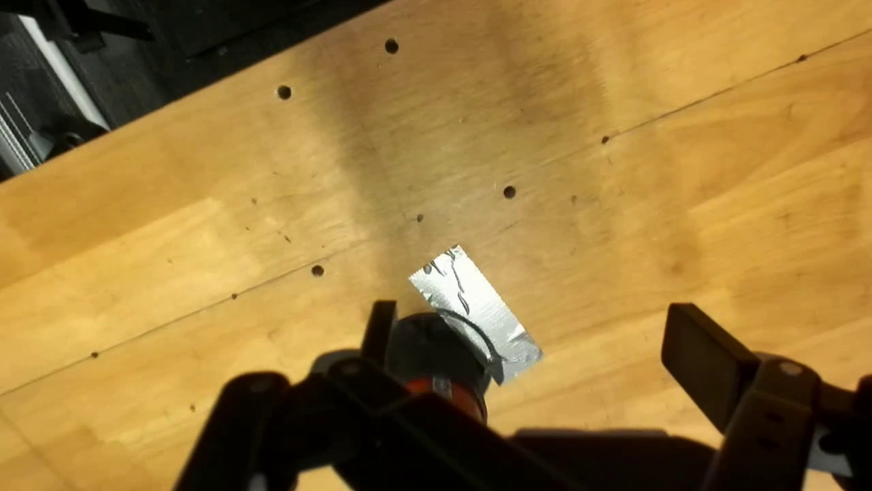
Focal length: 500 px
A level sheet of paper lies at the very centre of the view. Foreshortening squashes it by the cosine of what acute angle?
19 deg
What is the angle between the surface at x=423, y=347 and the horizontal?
84 deg
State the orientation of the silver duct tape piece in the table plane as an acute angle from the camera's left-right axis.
53 deg
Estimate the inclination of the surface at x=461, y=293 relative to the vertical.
89 deg
